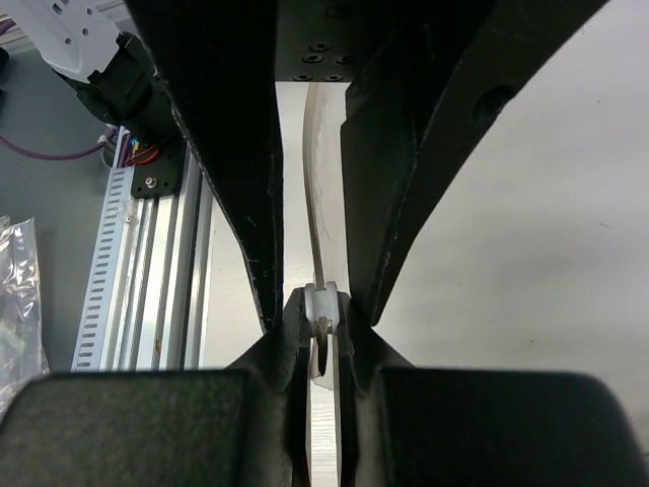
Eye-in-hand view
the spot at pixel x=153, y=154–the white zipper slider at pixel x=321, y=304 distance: 476mm
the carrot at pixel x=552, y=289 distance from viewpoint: not visible
